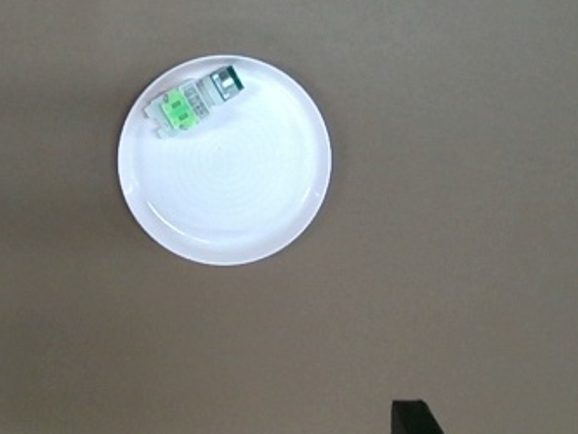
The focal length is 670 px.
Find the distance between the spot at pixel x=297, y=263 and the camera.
About 625 millimeters.
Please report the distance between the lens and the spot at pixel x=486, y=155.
Its depth is about 617 millimeters.
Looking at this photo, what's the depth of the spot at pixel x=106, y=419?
Looks like 646 millimeters.
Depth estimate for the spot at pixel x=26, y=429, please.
640 millimeters from the camera.
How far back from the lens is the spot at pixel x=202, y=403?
Roughly 651 millimeters.
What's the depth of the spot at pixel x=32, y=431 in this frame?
641 millimeters from the camera.
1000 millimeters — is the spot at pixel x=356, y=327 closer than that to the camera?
Yes.
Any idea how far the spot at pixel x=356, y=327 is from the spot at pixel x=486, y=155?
Around 198 millimeters.
